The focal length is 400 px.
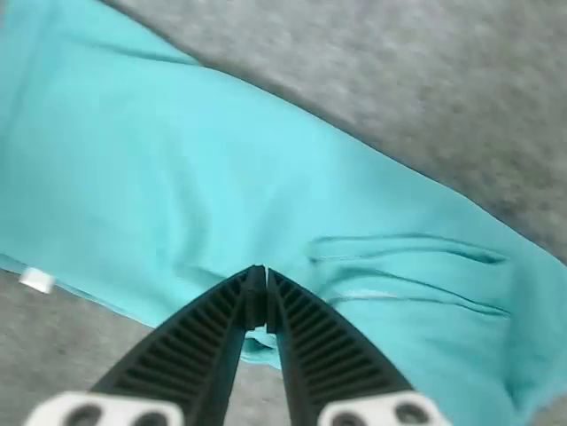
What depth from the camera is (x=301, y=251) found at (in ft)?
0.723

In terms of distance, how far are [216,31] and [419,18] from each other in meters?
0.103

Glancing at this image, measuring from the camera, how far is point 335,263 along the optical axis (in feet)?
0.722

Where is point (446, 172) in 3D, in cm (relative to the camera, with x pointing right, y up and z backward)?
(8.3, 2.2, -21.4)

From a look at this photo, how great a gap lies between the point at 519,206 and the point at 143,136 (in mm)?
204

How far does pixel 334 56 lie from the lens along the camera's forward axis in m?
0.207

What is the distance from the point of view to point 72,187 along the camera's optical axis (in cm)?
21.7

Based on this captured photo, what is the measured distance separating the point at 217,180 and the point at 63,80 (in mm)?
95

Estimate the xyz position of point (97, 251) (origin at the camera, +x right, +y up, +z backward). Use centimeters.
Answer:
(-10.8, -2.1, -22.2)

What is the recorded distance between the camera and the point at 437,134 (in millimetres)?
212

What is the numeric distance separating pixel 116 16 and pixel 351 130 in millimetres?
133

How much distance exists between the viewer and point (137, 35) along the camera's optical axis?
0.670ft

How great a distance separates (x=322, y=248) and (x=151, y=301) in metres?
0.100

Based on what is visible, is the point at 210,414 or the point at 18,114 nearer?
the point at 210,414

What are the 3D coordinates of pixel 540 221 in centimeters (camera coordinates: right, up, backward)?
(13.4, -0.4, -21.6)

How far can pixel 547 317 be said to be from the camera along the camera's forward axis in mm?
212

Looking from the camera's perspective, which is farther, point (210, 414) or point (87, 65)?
point (87, 65)

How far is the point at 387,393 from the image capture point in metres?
0.081

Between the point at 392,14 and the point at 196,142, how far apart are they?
120mm

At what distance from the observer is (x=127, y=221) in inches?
8.63

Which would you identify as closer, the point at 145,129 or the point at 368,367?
the point at 368,367
